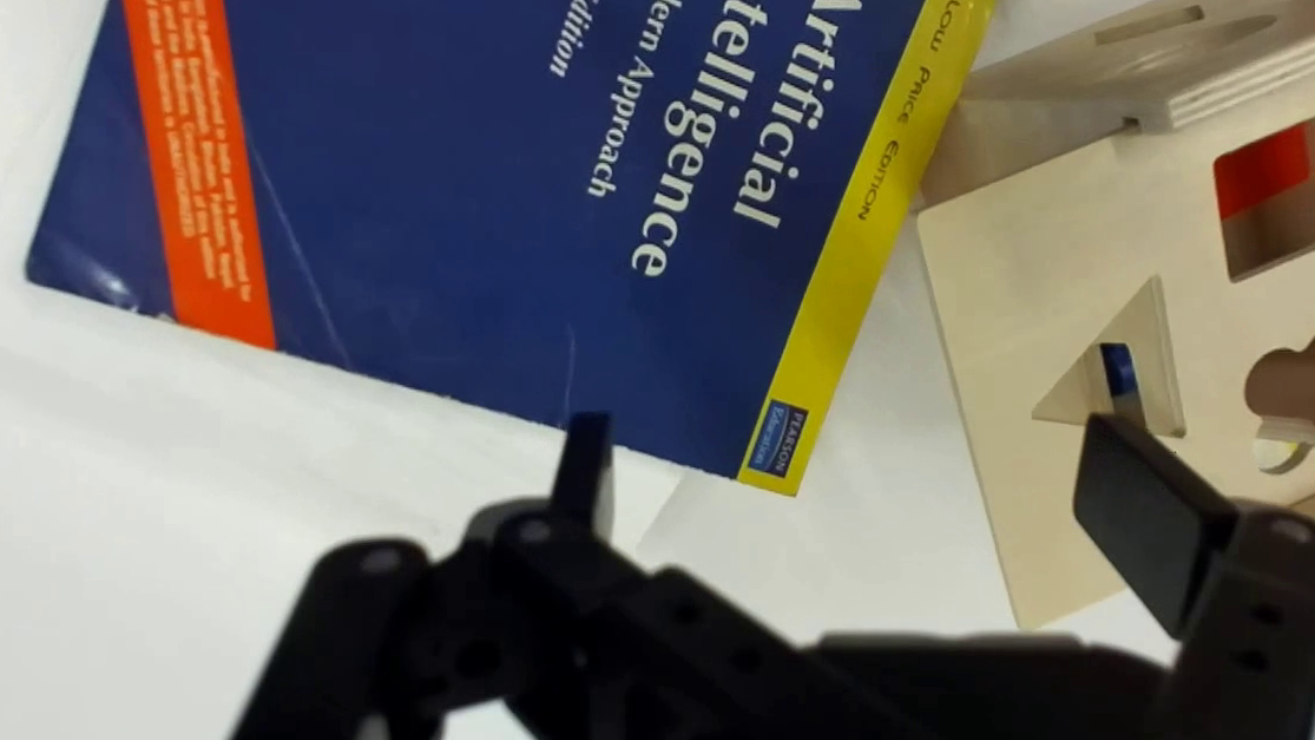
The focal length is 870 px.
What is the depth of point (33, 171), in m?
0.239
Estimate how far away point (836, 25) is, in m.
0.278
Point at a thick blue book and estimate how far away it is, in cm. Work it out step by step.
Pixel: (451, 155)
Opposite edges: (108, 9), (898, 231)
Span in pixels = √((898 − 108)² + (231 − 9)²) = 821 px
True span ≈ 24.2 cm
Distance = focal length × true span ÷ span in pixels = 870 × 24.2 ÷ 821 = 25.6 cm
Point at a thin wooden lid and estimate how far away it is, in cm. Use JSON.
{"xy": [1205, 326], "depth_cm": 23.0}
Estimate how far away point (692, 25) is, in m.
0.269
